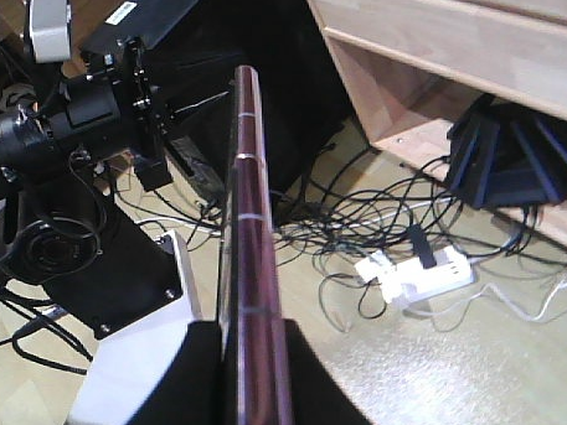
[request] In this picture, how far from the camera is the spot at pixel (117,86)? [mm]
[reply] 401 millimetres from the camera.
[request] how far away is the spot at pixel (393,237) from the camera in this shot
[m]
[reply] Depth: 1.417 metres.
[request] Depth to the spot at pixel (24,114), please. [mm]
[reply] Somewhere near 405 millimetres.
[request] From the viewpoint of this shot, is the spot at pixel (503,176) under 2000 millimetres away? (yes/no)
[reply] Yes.
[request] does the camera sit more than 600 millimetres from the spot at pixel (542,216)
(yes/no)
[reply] Yes.
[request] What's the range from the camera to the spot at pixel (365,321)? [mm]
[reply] It's 1325 millimetres away.
